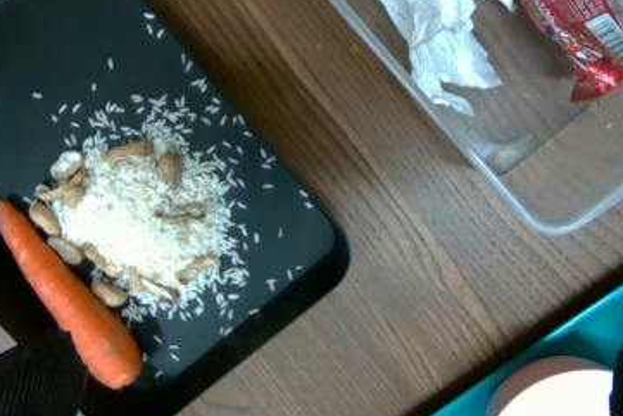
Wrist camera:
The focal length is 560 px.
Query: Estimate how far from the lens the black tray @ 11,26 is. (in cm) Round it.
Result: Approximately 33 centimetres.
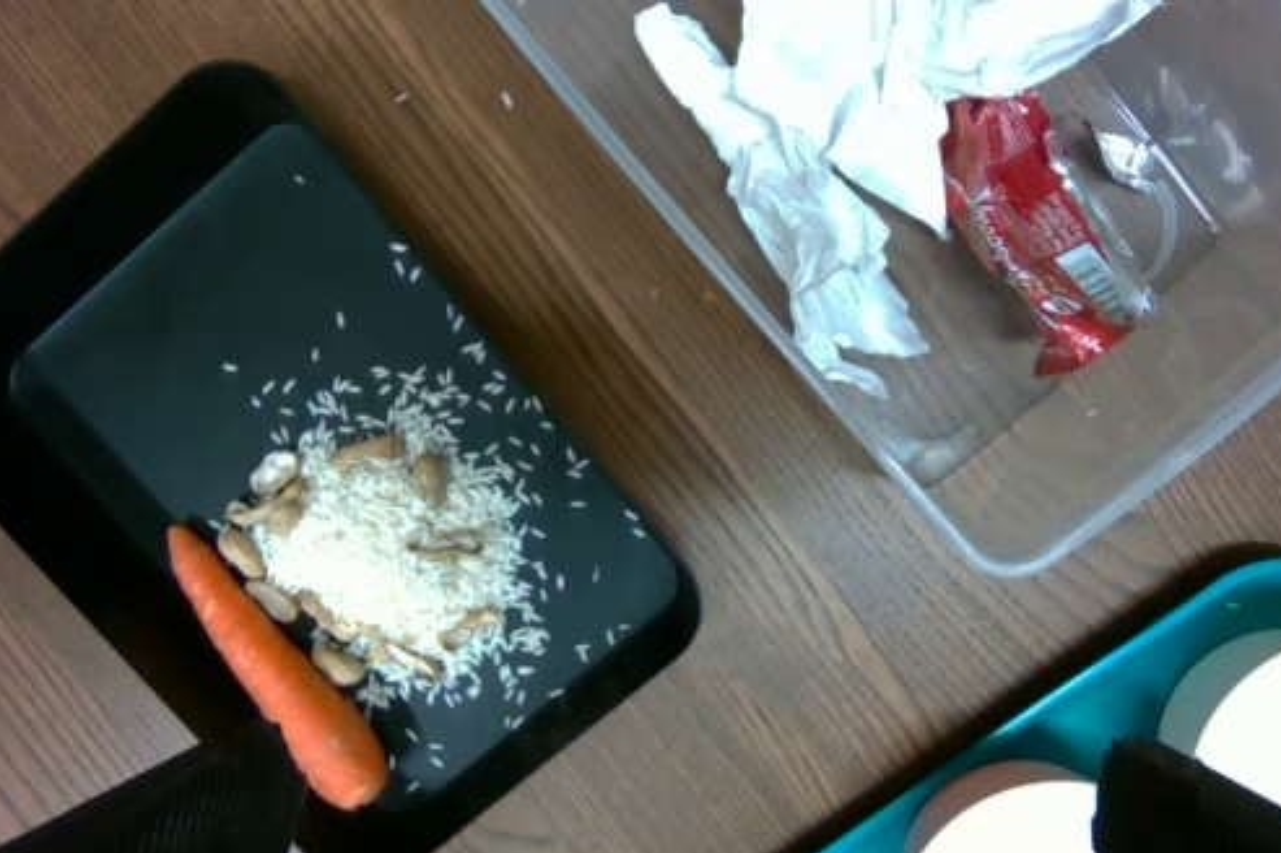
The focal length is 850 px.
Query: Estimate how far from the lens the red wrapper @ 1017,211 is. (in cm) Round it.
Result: Approximately 31 centimetres.
